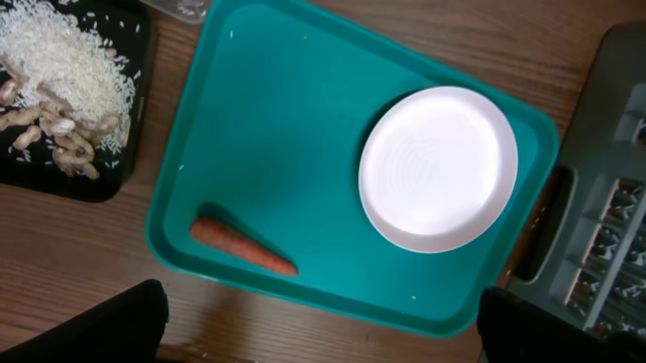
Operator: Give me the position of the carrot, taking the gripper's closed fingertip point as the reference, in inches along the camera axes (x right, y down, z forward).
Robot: -4.3, 0.8, 9.5
